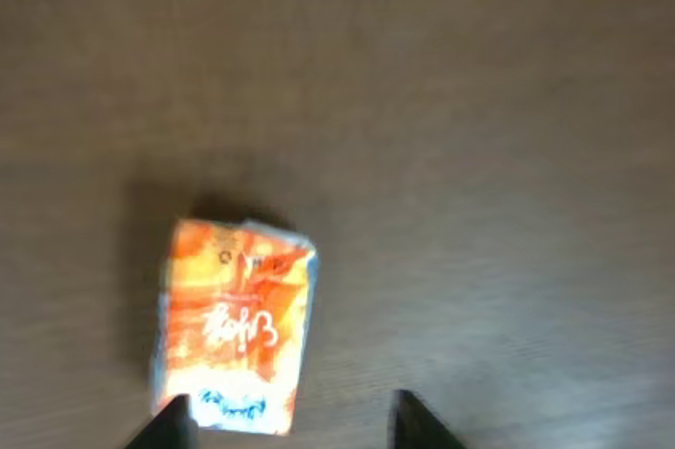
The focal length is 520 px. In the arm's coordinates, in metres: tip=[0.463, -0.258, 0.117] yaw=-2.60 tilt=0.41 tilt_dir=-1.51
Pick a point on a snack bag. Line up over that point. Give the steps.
Snack bag: at (240, 274)
Going straight down, the gripper lands at: (244, 306)
Error right in the image ≈ -0.001 m
Error up in the image ≈ 0.012 m
Image right, in the arm's axes = (cos(yaw), sin(yaw)) = (cos(-2.60), sin(-2.60)) = (-0.857, -0.516)
Image up, in the arm's axes = (-sin(yaw), cos(yaw)) = (0.516, -0.857)
Move = error right × image right + error up × image up = -0.001 × (-0.857, -0.516) + 0.012 × (0.516, -0.857) = (0.007, -0.010) m
Target = tip + move = (0.463, -0.258) + (0.007, -0.010) = (0.470, -0.268) m
Distance to move = √(0.007² + (-0.010)²) = 0.012 m
Lined up before moving (within 0.02 m)? 0.012 < 0.02, so yes
